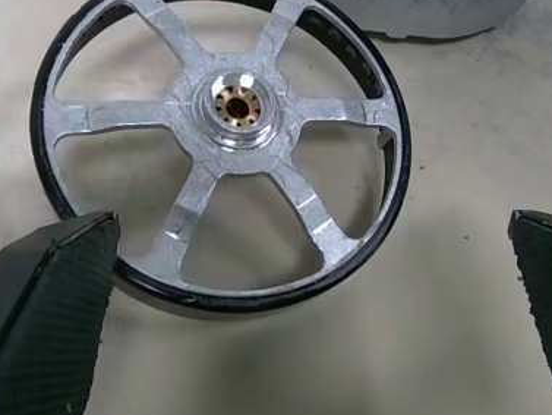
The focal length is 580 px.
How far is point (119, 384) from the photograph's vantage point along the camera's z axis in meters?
0.12

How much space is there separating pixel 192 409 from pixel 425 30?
12.2cm

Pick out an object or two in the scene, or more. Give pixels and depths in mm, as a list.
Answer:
- spoked rotor (221,134): 117 mm

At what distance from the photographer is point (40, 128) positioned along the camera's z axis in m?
0.11

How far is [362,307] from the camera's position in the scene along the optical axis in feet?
0.41

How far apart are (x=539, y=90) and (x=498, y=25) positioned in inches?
0.96

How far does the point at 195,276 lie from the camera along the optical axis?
0.423ft

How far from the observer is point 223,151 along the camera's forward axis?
0.12m

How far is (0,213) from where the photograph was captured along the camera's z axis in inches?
5.26

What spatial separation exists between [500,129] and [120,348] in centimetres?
11.3

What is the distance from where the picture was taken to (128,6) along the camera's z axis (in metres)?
0.13

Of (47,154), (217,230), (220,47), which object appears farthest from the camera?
(220,47)

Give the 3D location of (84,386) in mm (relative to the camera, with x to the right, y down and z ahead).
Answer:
(-28, 26, 84)

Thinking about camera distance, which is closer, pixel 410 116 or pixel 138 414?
pixel 138 414

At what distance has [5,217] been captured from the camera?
0.13 metres

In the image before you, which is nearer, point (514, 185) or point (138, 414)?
point (138, 414)

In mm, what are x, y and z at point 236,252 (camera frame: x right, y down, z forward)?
(-9, 10, 133)
